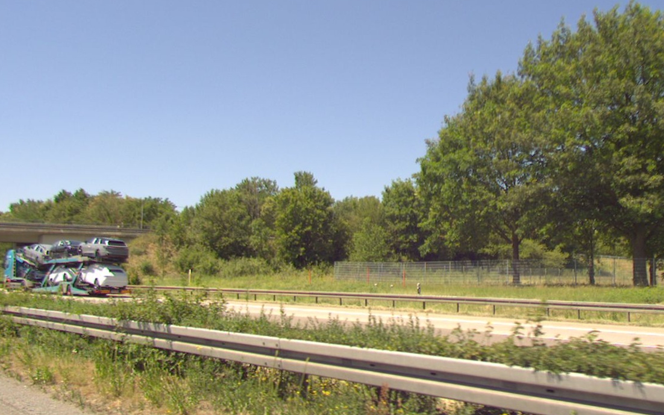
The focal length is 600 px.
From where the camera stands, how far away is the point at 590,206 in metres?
38.1

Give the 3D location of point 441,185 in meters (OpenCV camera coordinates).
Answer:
(8.16, -1.63, 44.22)

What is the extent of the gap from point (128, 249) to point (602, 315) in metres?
29.7

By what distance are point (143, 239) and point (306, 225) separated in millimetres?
20558

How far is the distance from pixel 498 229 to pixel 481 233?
161cm

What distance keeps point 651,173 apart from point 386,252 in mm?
37233

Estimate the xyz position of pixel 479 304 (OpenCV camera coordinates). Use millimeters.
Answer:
(6458, 4082, 25397)

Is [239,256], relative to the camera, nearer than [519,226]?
No

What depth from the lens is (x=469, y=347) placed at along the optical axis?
12.3 meters

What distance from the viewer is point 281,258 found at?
261 feet

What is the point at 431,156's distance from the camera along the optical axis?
50375 millimetres

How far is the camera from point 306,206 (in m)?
78.9

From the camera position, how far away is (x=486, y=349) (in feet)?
39.1

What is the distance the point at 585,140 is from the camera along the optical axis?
108ft

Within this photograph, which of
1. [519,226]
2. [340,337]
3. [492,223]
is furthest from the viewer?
[492,223]

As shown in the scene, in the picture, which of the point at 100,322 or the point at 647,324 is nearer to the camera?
the point at 100,322

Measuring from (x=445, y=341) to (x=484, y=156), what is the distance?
28.8 metres

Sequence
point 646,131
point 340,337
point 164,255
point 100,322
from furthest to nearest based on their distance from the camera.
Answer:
point 164,255 > point 646,131 > point 340,337 > point 100,322

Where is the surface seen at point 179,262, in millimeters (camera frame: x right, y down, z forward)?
(-17885, 6540, 74562)

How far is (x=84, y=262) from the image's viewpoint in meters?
43.2

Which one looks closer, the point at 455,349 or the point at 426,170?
the point at 455,349

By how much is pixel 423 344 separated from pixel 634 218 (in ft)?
78.0

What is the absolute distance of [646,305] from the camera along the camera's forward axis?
24138 millimetres
